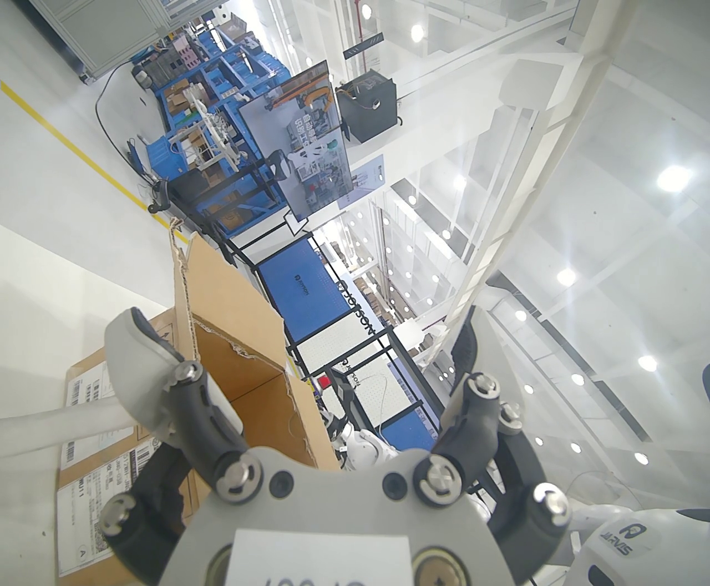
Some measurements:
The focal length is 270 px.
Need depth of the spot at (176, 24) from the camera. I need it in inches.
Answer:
82 in
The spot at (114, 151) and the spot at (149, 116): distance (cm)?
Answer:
212 cm
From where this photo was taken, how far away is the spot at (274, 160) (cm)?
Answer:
252 cm
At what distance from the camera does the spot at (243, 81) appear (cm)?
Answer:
405 cm
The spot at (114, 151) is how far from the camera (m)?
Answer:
2.02 m
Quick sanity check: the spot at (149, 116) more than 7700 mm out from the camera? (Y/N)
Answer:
N
